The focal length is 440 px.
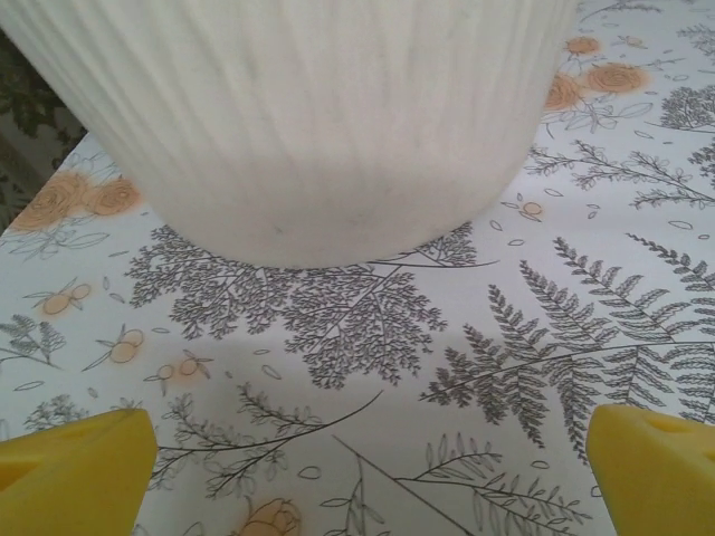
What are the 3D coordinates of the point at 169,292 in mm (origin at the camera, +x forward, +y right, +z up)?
(189, -84, -10)

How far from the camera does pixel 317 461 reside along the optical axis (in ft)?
0.461

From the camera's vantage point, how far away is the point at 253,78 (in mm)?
111

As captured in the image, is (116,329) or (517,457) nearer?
(517,457)

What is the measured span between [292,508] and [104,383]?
89mm

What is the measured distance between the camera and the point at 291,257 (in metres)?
0.183

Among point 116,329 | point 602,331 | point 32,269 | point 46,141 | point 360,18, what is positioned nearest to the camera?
point 360,18

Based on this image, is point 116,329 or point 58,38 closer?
point 58,38

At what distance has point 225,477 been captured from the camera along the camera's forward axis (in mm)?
141

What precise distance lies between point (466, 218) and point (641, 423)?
12.1 centimetres

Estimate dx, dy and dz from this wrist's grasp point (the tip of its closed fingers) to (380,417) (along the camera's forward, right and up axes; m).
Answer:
(0.053, 0.005, -0.016)

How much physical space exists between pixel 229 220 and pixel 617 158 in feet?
0.592

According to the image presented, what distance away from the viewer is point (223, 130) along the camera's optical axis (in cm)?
12.7

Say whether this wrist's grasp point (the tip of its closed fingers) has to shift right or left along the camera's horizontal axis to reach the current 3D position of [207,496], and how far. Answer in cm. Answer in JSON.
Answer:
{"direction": "left", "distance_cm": 5.1}

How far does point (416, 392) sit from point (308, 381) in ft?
0.127

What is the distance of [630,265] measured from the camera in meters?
0.170

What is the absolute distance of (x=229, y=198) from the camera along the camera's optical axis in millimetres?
154

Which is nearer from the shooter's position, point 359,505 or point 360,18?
point 360,18

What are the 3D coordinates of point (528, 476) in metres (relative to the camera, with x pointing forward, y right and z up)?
(0.131, 0.051, -0.063)

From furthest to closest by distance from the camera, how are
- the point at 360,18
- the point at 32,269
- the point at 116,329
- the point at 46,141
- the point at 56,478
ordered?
the point at 46,141
the point at 32,269
the point at 116,329
the point at 360,18
the point at 56,478

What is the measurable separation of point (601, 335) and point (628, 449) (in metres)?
0.084

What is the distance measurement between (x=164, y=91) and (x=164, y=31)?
0.060ft

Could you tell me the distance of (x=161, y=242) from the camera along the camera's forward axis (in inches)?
8.17

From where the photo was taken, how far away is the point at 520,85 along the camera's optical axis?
149 mm

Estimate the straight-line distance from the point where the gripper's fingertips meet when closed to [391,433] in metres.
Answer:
0.054

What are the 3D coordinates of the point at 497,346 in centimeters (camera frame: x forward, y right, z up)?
(15.7, 4.9, -2.8)

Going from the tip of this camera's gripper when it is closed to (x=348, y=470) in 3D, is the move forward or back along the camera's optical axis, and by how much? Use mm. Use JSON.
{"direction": "forward", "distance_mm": 44}
